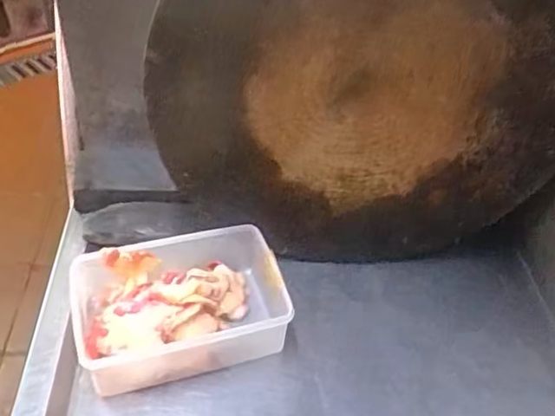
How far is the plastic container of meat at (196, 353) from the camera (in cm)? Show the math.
Opposite edges: (73, 332), (288, 291)
True size ~ 22.6 cm
Size in the image = sqrt((288 - 73)**2 + (332 - 291)**2) = 219 px
Focal length ~ 580 px
Distance from the camera = focal length * true size / size in the image = 580 * 22.6 / 219 = 59.9 cm
